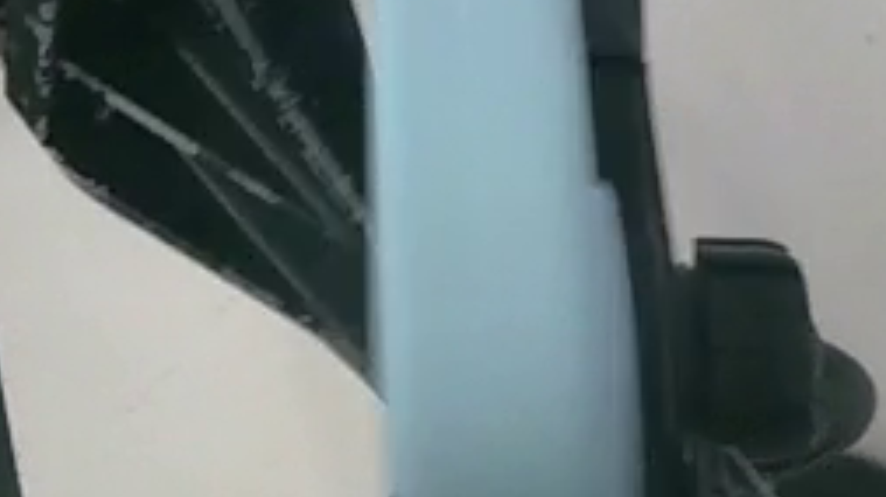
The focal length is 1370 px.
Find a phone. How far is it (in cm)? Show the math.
Location: (499, 162)
Edges: (367, 149), (594, 132)
Span in the image = √((594 - 367)² + (149 - 132)²) = 228 px
Real span ≈ 1.6 cm
Distance from the camera = focal length × real span / span in the image = 1370 × 1.6 / 228 = 9.6 cm
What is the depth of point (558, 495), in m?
0.09
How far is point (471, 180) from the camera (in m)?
0.10
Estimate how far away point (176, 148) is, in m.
0.20
